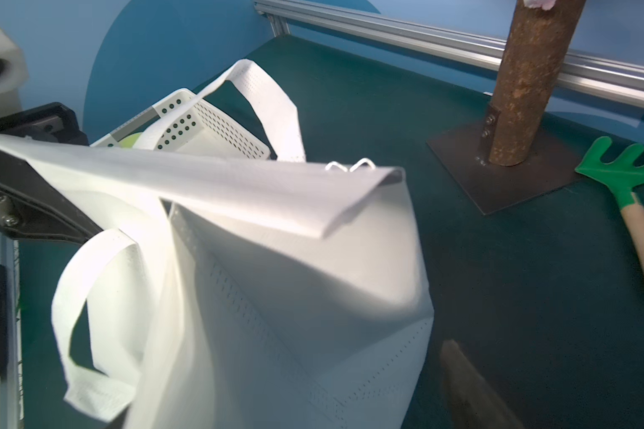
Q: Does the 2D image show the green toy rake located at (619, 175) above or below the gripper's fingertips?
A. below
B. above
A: B.
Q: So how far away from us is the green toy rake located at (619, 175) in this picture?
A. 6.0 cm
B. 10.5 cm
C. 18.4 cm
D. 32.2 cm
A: D.
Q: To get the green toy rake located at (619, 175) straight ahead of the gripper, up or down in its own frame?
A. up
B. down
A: B.
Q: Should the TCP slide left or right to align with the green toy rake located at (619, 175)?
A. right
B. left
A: A.
